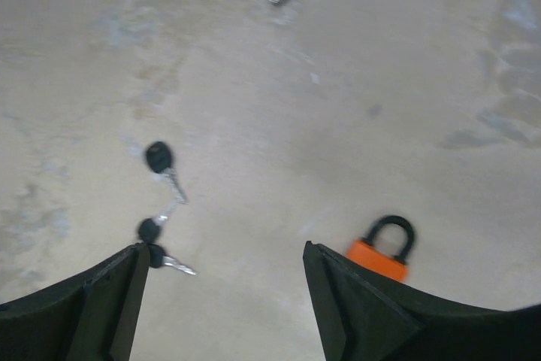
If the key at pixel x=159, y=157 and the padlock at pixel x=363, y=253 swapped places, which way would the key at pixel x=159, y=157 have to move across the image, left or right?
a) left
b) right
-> b)
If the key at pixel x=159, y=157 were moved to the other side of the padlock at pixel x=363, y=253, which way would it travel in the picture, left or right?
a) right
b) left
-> a)
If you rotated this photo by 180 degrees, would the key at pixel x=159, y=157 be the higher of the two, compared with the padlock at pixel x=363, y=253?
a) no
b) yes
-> a)
